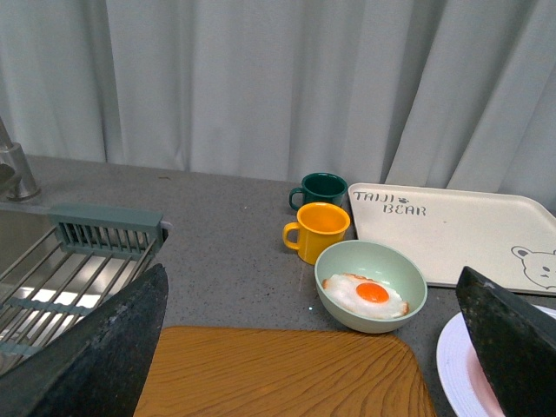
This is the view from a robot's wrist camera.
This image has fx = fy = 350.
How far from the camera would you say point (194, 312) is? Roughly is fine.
~43 cm
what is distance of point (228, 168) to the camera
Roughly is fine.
~73 cm
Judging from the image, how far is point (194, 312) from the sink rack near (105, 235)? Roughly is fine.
~28 cm
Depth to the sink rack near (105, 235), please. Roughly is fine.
~60 cm
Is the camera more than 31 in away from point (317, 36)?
No
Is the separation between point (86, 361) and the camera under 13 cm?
Yes
